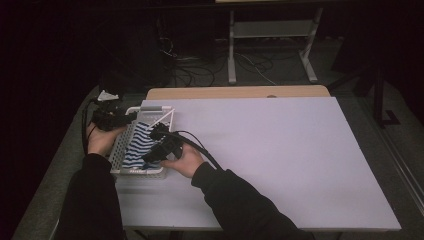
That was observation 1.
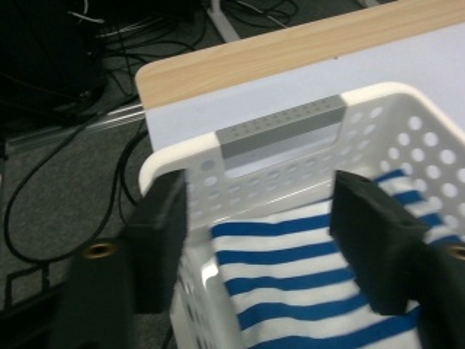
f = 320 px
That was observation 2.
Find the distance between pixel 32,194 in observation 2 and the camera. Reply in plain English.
Seen from the camera, pixel 32,194 in observation 2 lies at a depth of 102.8cm.

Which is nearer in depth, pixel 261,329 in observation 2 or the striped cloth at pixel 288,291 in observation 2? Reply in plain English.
Of pixel 261,329 in observation 2 and the striped cloth at pixel 288,291 in observation 2, the lower depth value goes to pixel 261,329 in observation 2.

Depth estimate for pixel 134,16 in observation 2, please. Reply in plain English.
The distance between the lens and pixel 134,16 in observation 2 is 146.6cm.

